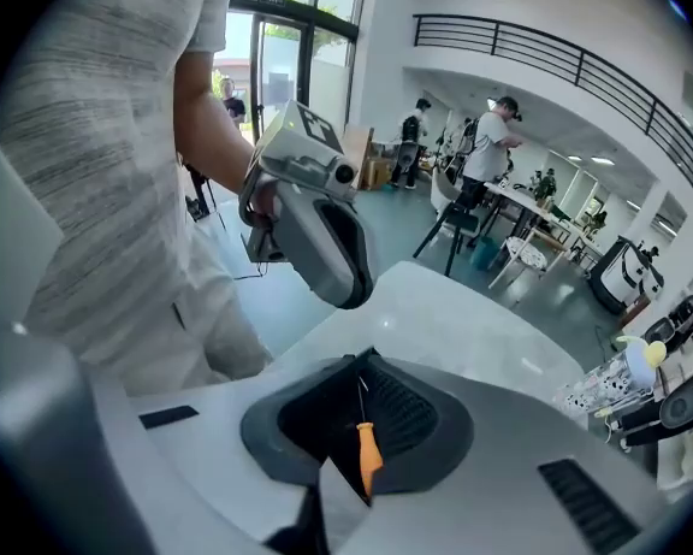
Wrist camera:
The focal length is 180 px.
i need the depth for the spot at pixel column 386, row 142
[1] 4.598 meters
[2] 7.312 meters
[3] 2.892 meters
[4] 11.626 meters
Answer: 3
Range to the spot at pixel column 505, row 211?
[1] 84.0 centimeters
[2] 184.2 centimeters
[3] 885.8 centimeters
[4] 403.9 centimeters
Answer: 2
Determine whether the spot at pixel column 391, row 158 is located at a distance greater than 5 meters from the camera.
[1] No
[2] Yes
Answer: 1
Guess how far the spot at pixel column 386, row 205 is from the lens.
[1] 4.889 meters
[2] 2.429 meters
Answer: 2
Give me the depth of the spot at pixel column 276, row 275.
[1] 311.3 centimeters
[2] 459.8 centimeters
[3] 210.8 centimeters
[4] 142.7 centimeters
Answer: 4
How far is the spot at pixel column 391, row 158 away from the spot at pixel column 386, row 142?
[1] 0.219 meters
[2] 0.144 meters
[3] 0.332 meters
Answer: 3
